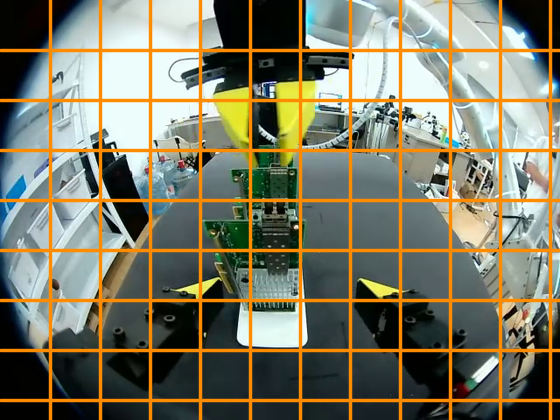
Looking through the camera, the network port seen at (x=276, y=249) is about 11 cm away.
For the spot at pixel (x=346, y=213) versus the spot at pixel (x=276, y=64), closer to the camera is the spot at pixel (x=276, y=64).
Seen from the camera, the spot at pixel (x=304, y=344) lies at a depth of 17 cm.
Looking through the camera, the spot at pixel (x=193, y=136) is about 281 cm away.
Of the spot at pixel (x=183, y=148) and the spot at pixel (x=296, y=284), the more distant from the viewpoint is the spot at pixel (x=183, y=148).
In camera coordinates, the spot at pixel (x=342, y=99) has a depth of 239 cm.
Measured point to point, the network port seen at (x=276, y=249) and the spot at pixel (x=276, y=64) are 14 cm apart.
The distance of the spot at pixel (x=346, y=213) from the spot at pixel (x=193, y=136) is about 337 cm.
